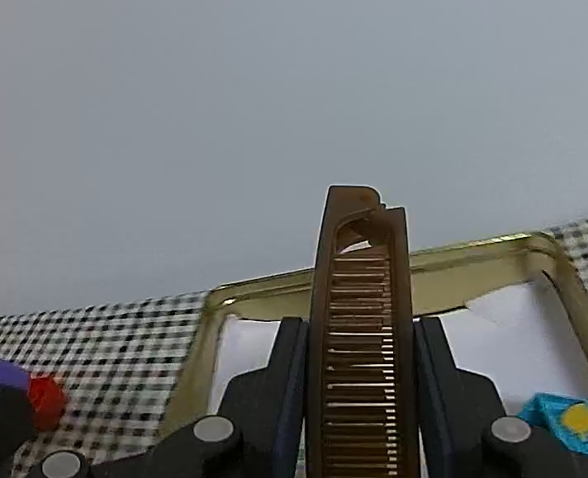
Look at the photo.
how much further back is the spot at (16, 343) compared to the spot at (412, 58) 10.2 cm
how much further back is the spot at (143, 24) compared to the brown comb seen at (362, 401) 17.3 cm
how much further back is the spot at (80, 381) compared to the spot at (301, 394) 22.0 cm
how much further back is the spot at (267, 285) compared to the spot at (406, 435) 18.2 cm
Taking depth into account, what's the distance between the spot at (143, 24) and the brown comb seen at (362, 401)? 26.4 cm
